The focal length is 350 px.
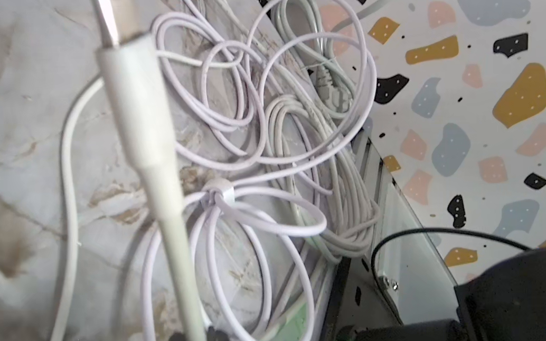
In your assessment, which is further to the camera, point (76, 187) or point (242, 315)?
point (242, 315)

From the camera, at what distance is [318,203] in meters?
0.286

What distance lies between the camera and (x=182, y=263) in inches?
2.71

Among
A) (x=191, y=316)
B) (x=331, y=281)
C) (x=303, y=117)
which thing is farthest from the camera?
(x=303, y=117)

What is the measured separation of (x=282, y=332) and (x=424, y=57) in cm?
34.6

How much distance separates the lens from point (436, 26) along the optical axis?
0.415 m

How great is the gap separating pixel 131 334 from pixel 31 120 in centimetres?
8.4

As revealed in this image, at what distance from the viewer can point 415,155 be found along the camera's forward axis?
1.578 ft

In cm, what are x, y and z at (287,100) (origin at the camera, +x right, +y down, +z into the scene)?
(0.9, -5.4, 29.7)

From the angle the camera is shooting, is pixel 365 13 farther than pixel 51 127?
Yes

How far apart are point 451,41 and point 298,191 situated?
270mm

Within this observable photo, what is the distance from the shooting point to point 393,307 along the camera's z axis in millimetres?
293

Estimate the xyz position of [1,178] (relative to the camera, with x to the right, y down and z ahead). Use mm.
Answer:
(-91, 3, 104)

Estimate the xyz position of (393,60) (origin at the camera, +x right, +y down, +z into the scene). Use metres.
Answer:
(0.132, -0.119, 0.440)

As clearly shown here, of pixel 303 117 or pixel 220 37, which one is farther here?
pixel 303 117

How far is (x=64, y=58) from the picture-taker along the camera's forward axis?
14.2 centimetres

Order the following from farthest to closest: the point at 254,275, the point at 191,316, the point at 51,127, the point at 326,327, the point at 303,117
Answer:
the point at 303,117, the point at 326,327, the point at 254,275, the point at 51,127, the point at 191,316

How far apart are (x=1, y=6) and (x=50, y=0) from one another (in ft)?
0.091

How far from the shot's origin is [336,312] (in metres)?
0.231

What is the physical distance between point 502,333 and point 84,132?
0.188m

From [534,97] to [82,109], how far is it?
1.468ft

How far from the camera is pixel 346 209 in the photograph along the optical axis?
0.306m

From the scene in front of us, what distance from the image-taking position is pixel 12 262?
0.330 ft
